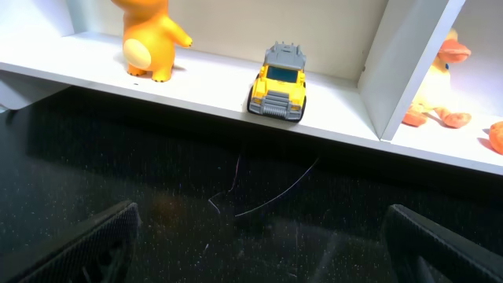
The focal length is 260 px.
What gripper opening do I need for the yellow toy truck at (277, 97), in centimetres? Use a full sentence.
The yellow toy truck at (277, 97) is roughly 5.3 centimetres across.
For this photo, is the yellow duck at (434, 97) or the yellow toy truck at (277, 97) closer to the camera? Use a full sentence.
For the yellow duck at (434, 97) versus the yellow toy truck at (277, 97), closer to the camera is the yellow toy truck.
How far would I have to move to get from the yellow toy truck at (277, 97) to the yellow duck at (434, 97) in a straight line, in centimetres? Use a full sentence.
Going straight from the yellow toy truck at (277, 97) to the yellow duck at (434, 97) covers 22.1 centimetres.
